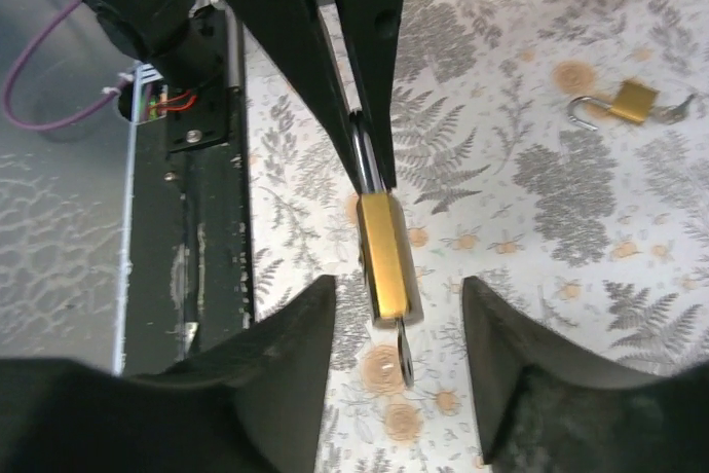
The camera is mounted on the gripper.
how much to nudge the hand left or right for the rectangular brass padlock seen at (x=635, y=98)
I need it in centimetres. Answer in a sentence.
The arm's lateral step to align the jaws with the rectangular brass padlock seen at (x=635, y=98) is 21.3 cm to the right.
